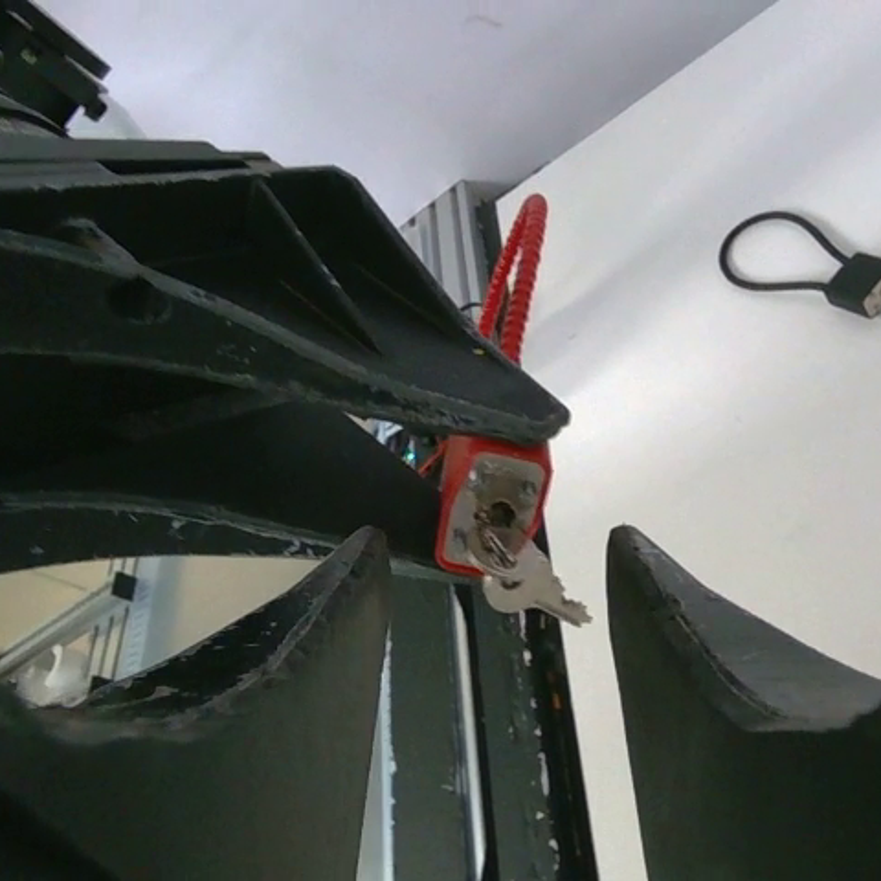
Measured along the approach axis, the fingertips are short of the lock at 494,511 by 0.4 inches.
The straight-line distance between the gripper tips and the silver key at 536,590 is 1.0 inches.
